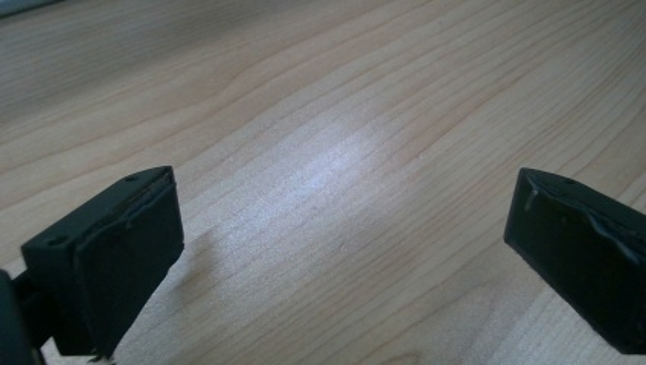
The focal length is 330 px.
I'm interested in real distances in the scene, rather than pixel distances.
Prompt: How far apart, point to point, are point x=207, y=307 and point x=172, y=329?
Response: 0.5 inches or so.

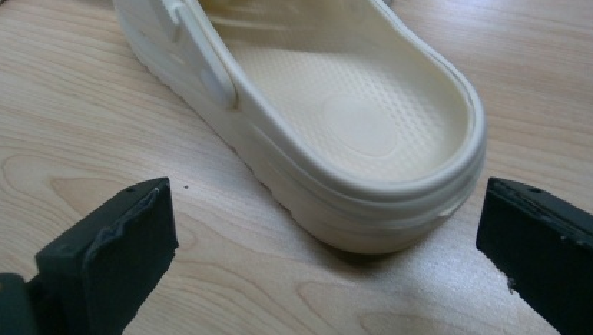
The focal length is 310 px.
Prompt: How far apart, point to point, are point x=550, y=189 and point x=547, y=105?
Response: 2.1 inches or so.

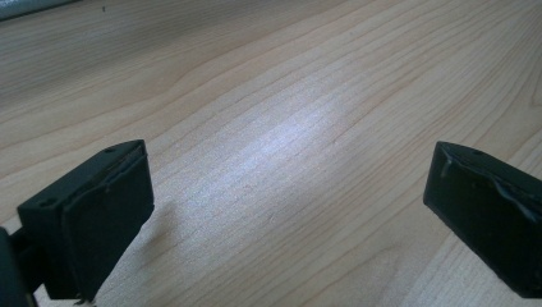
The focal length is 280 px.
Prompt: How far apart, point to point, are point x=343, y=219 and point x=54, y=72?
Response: 6.0 inches or so.

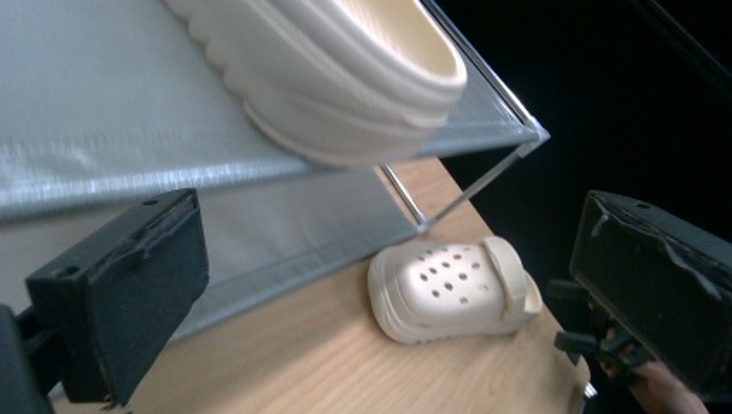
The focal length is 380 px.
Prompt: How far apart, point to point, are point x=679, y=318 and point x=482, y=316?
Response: 13.8 inches or so.

